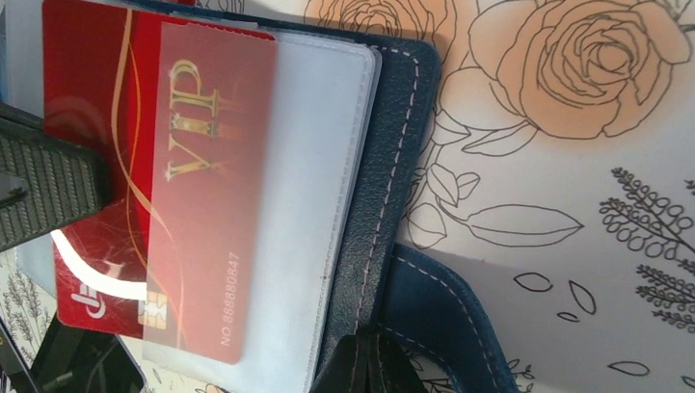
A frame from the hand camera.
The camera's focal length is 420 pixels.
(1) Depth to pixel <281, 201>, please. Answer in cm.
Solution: 9.6 cm
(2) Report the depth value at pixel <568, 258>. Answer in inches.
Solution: 2.9 in
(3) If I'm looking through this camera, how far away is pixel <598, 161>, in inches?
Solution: 2.7 in
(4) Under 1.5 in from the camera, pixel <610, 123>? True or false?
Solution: false
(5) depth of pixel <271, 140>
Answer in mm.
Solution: 94 mm
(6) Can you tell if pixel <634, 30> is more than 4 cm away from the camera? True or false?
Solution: true
